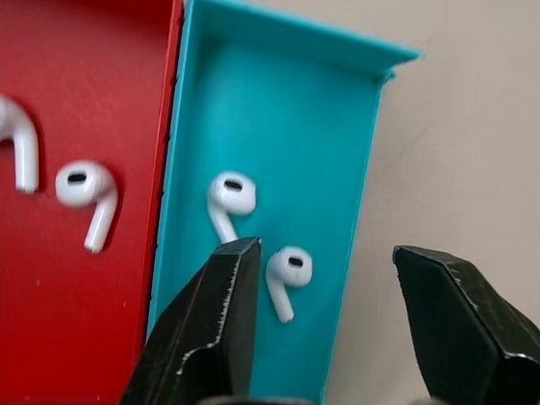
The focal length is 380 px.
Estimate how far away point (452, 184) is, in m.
0.157
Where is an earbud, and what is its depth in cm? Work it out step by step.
Pixel: (16, 127)
Opposite edges: (18, 105), (18, 189)
Span in the image = 189 − 105 = 84 px
Real span ≈ 2.6 cm
Depth = focal length × real span / span in the image = 380 × 2.6 / 84 = 11.8 cm
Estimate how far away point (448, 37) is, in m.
0.145
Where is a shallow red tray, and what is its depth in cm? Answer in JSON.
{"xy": [90, 66], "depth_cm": 12.3}
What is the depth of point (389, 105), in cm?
14.5
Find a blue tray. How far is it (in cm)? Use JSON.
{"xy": [278, 95], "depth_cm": 13.5}
